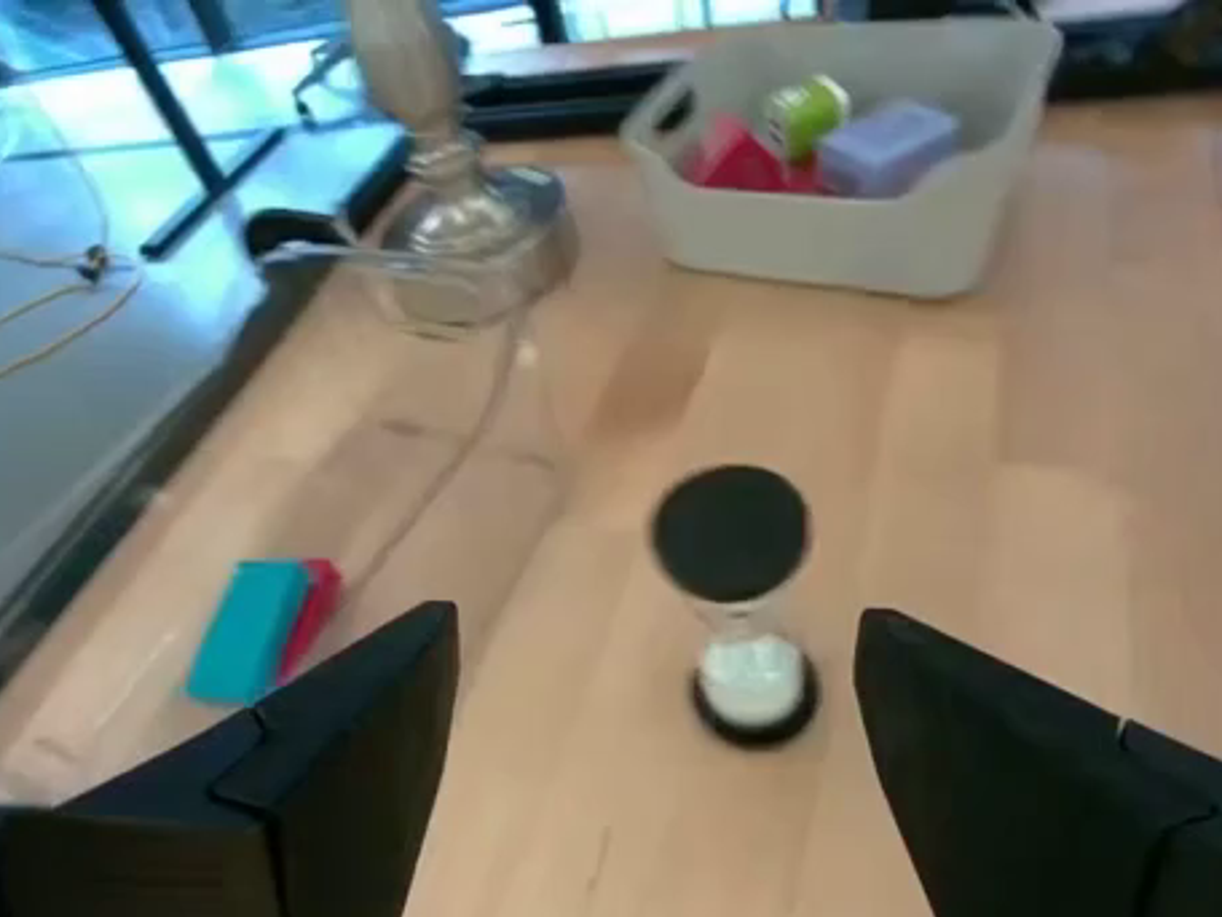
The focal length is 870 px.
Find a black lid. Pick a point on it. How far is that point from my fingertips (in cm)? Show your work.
Where the fingertips would meet: pixel (653, 642), depth ≈ 11.0 cm
Black lid: pixel (730, 532), depth ≈ 25.1 cm
Forward = object depth - fingertip depth = 25.1 - 11.0 = 14.1 cm
Right of the fingertips ≈ 3.5 cm
Down from the fingertips ≈ -0.7 cm
Straight-line distance = √(forward² + right² + down²) = √(14.1² + 3.5² + (-0.7)²) = 14.5 cm
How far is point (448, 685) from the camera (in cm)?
10.2
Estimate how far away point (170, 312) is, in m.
2.426
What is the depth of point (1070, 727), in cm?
7.2
